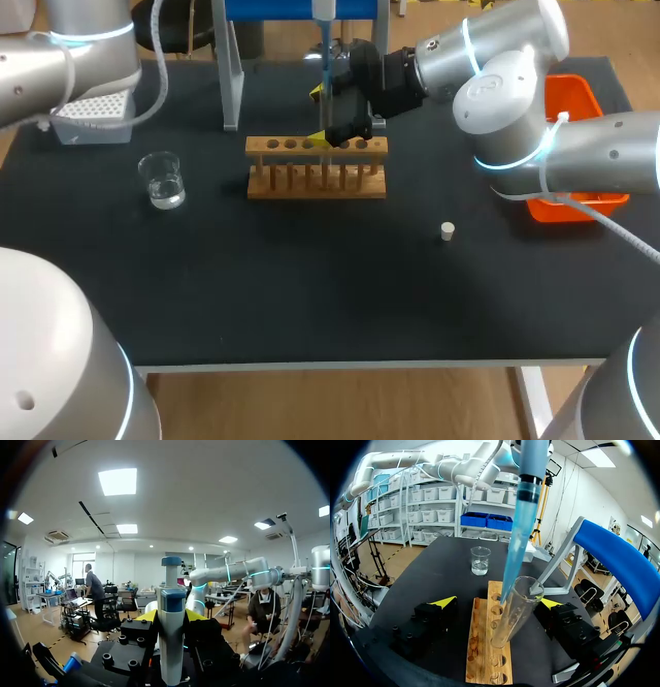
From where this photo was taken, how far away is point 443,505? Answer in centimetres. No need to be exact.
Around 185 cm
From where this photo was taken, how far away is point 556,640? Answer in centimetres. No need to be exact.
Around 19 cm
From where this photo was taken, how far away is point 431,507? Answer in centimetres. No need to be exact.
Around 183 cm
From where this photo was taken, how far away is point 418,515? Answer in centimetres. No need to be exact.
Around 152 cm
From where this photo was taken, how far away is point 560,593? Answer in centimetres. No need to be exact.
Around 33 cm
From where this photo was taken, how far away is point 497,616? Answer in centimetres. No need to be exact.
Around 17 cm
